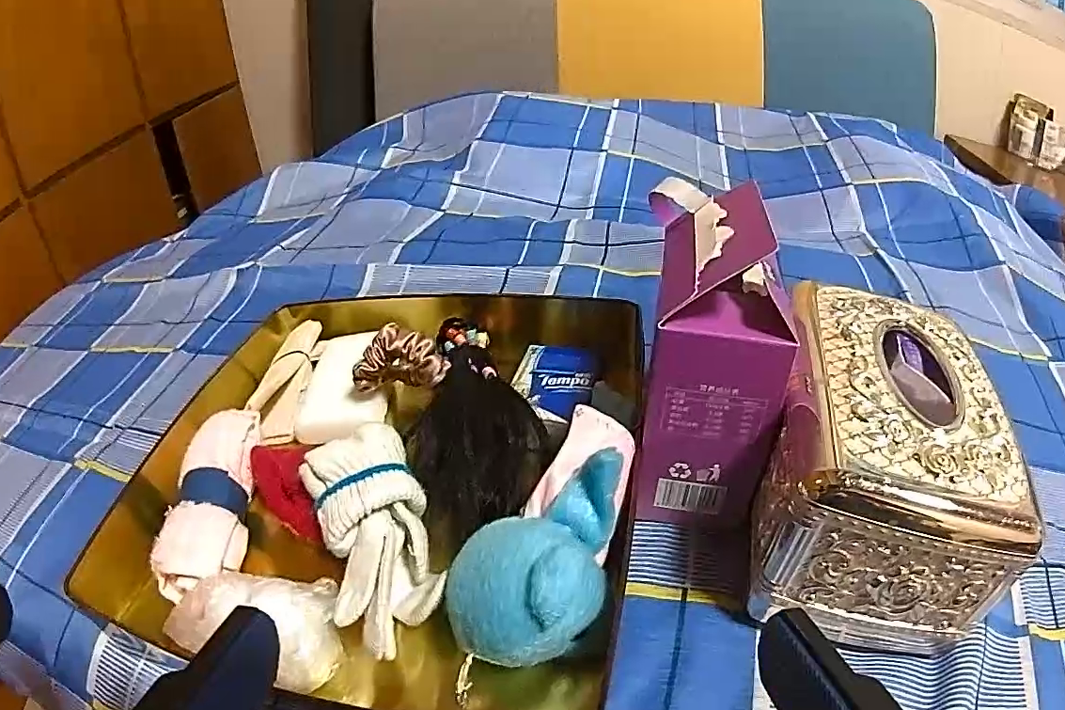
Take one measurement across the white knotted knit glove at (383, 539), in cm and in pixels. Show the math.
True span: about 4.6 cm
Opposite edges: (331, 552), (425, 530)
Span in pixels = sqrt((425 - 331)^2 + (552 - 530)^2) = 97 px
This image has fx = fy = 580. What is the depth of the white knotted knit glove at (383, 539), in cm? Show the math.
Distance from the camera = focal length * true span / span in pixels = 580 * 4.6 / 97 = 27.5 cm
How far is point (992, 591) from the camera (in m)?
0.178
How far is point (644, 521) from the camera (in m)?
0.298
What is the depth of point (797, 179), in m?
0.683
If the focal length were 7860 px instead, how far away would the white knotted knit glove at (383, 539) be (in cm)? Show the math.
Distance from the camera = focal length * true span / span in pixels = 7860 * 4.6 / 97 = 372.7 cm
